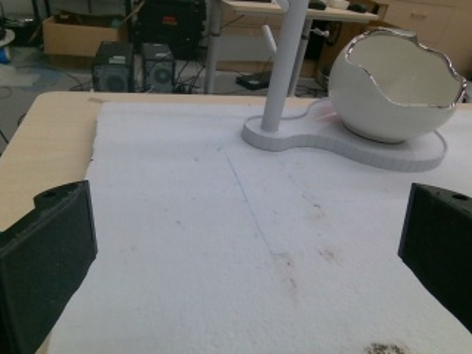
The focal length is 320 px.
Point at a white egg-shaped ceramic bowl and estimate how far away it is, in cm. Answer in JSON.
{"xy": [396, 84], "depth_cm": 39.8}
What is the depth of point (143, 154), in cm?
31.5
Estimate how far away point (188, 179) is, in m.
0.289
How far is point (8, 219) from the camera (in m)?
0.252
